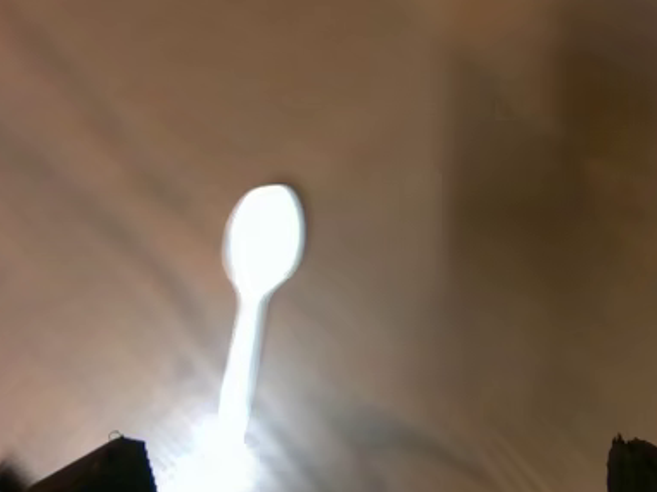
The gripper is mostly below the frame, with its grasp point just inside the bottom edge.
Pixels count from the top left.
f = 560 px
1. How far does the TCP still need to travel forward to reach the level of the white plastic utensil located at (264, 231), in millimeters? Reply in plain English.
The approach depth from the fingertips to the white plastic utensil located at (264, 231) is about 243 millimeters.
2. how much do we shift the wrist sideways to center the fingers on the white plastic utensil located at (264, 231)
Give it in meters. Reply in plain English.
Measured left/right from the fingertips, the white plastic utensil located at (264, 231) sits 0.066 meters to the left.
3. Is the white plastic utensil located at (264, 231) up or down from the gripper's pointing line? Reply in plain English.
In the gripper's own frame, pointing straight at the white plastic utensil located at (264, 231) requires the gripper to move down.
